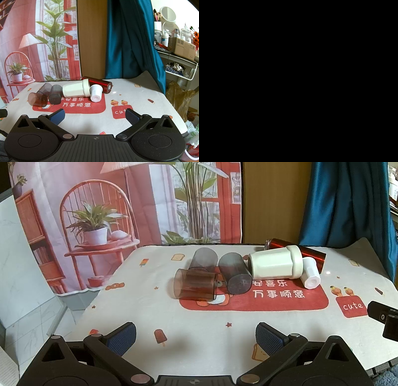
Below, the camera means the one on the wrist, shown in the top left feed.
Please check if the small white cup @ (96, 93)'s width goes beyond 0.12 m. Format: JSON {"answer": false}
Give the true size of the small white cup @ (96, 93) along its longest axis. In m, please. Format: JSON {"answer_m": 0.087}
